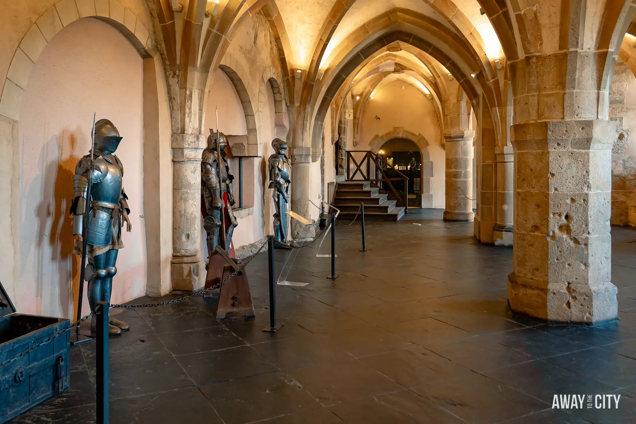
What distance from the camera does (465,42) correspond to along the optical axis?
854 centimetres

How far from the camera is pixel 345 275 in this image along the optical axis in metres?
6.08

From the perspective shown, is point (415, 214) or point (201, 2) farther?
point (415, 214)

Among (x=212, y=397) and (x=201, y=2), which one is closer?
(x=212, y=397)

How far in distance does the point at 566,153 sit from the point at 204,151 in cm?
353

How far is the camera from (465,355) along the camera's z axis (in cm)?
339

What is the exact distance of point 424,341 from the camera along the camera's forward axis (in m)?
3.68

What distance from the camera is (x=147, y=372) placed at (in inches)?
123

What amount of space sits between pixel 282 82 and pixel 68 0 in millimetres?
5077

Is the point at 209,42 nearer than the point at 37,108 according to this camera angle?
No

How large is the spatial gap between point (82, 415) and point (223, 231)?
8.49 ft

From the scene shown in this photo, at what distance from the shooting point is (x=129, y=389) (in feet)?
9.50

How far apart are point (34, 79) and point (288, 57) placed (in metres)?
5.15

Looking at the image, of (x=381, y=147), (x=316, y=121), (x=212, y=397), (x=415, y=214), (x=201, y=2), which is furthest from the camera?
(x=381, y=147)

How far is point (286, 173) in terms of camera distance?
7906 millimetres

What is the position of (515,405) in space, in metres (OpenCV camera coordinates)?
(1.02, 1.00, 2.65)

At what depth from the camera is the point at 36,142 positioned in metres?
3.74

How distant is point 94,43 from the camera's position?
14.4ft

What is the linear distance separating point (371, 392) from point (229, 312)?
183 centimetres

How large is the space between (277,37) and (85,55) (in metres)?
4.26

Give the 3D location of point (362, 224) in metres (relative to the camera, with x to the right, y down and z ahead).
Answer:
(0.68, 0.19, 7.89)

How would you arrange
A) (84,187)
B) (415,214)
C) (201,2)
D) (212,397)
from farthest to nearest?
1. (415,214)
2. (201,2)
3. (84,187)
4. (212,397)

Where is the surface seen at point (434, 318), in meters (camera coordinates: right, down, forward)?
(0.97, 0.89, 4.29)
